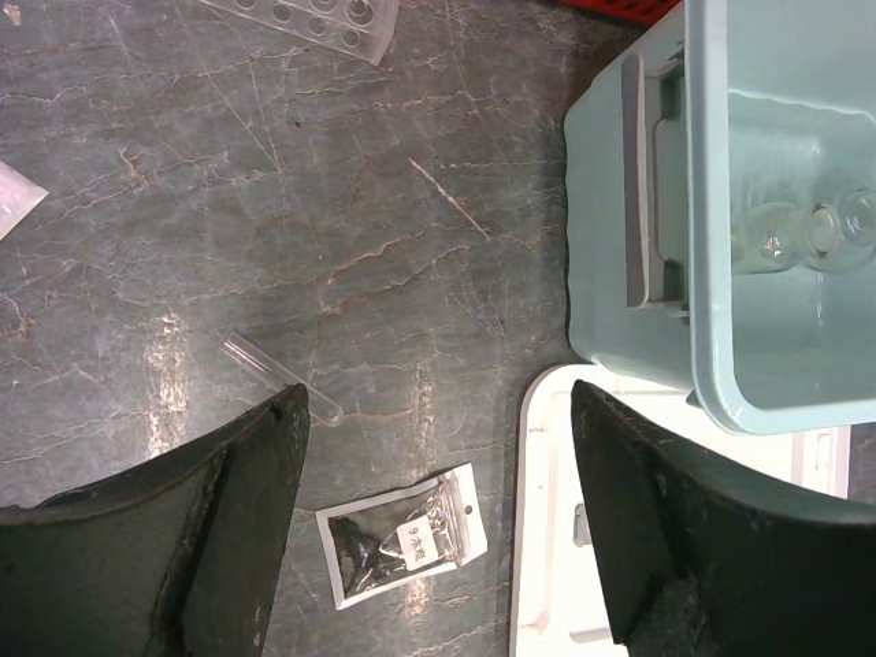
Q1. To keep away from the packet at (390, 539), should the gripper head left or head right?
A1. Right

Q2. Which direction in the image, down or up, should the teal bin at (741, 103) be moved toward the packet?
A2. Down

Q3. Where the packet is the reference, is the teal bin at (741, 103) right or left of it in the photo?
A3. Right

